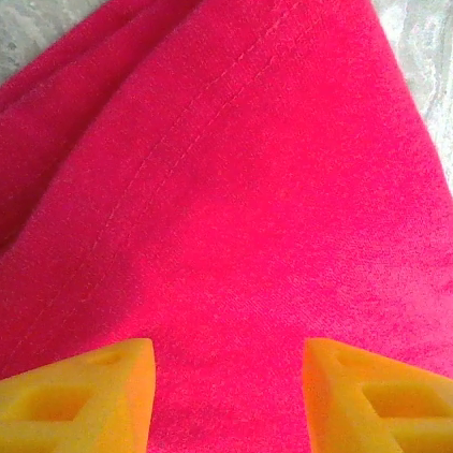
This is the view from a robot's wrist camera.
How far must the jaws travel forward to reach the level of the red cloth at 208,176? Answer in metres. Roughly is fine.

0.03 metres

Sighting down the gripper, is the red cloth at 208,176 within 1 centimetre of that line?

Nope

